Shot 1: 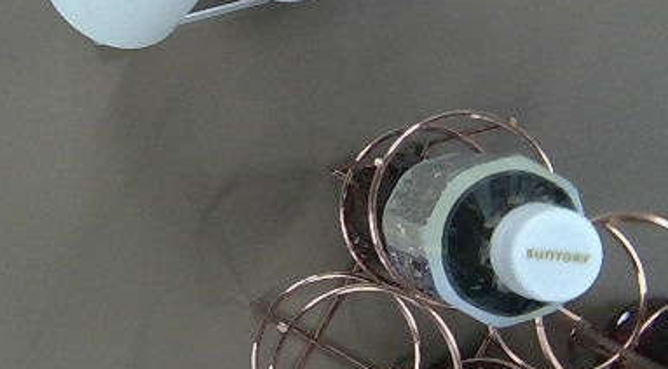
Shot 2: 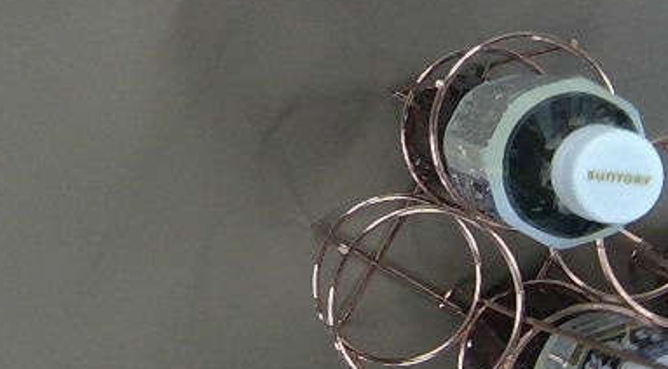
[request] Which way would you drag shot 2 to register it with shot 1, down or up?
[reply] Down
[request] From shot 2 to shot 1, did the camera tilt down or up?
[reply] Up
